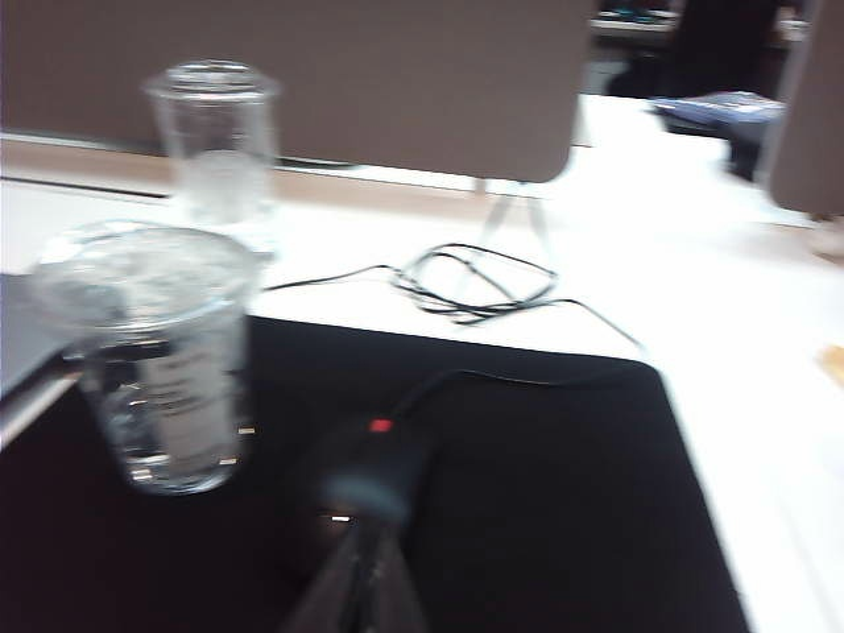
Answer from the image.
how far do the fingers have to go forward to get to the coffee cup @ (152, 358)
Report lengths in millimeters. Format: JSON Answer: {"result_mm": 131}
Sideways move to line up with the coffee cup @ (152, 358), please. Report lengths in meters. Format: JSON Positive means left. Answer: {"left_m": 0.104}
